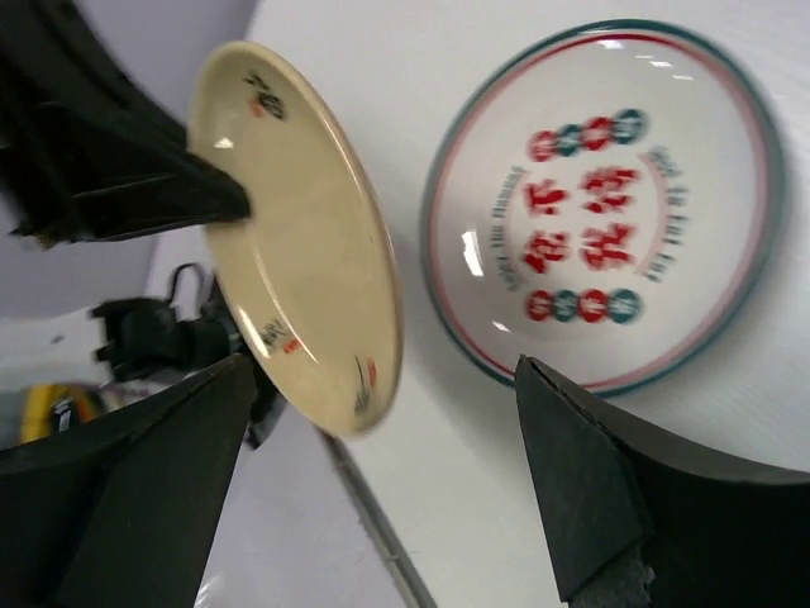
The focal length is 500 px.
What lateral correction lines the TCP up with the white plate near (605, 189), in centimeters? 11.4cm right or so.
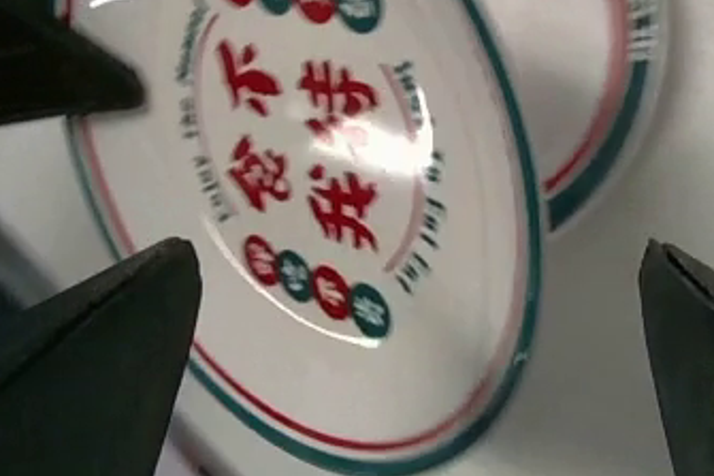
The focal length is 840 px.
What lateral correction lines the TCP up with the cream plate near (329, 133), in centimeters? 3.0cm left or so.
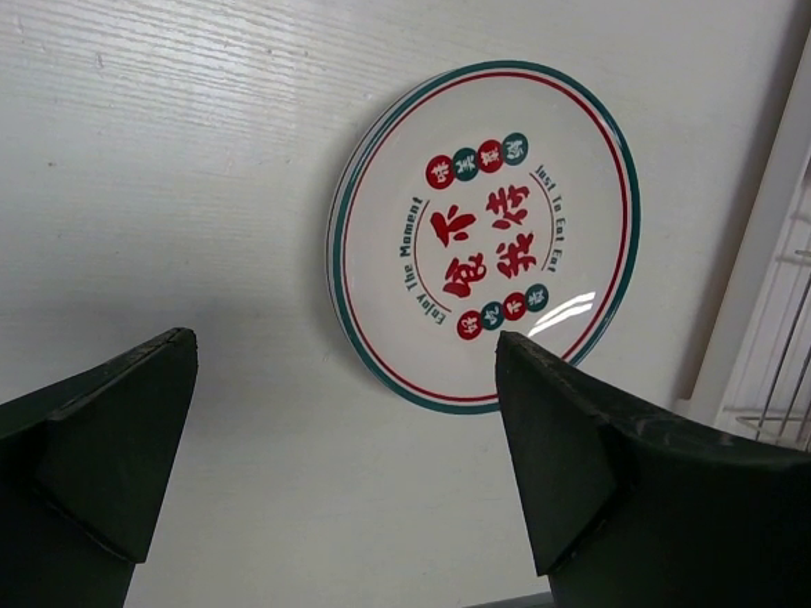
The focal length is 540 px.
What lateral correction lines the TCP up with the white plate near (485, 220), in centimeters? 7.4cm right or so.
